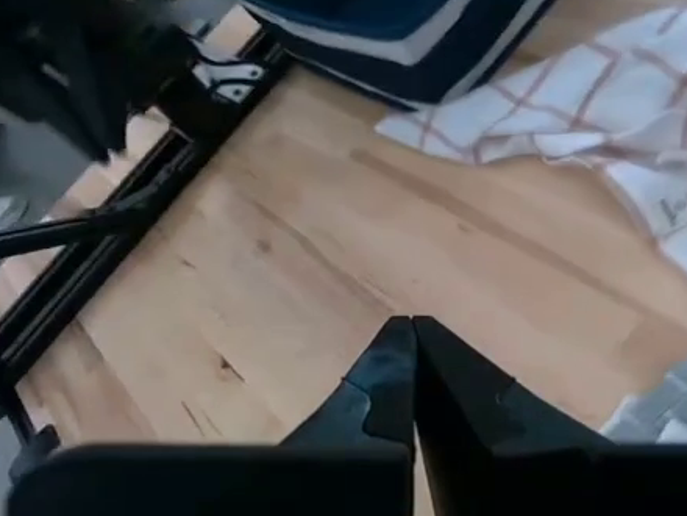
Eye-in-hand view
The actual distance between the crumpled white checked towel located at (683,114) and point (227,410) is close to 42cm.
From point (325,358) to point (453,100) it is 25cm.
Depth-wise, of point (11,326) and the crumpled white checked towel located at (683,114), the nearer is the crumpled white checked towel located at (683,114).
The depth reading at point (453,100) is 44cm.
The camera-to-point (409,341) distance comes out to 9cm.
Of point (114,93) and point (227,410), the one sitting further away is point (227,410).
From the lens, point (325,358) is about 42cm away.
